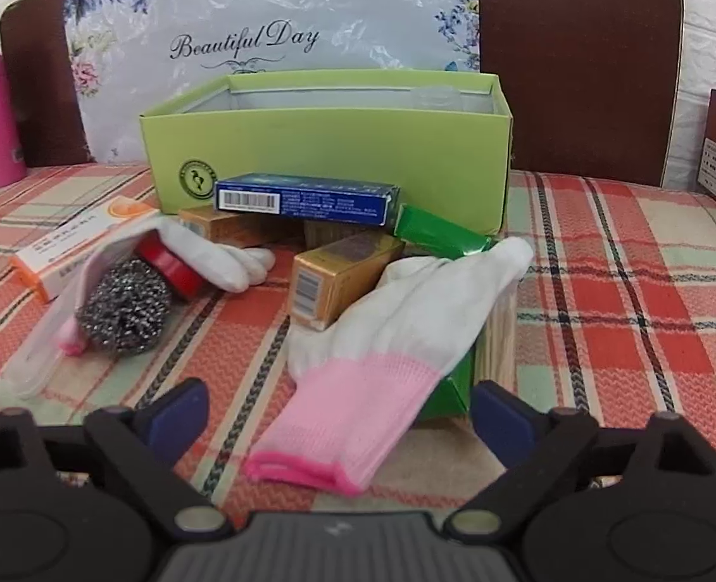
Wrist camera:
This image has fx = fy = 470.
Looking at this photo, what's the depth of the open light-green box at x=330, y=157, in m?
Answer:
0.311 m
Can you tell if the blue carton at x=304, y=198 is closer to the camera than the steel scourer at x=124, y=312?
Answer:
No
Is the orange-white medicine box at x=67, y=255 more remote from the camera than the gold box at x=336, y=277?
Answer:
Yes
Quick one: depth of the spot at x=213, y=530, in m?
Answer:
0.055 m
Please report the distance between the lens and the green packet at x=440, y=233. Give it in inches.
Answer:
10.0 in
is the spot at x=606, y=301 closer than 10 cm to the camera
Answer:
No
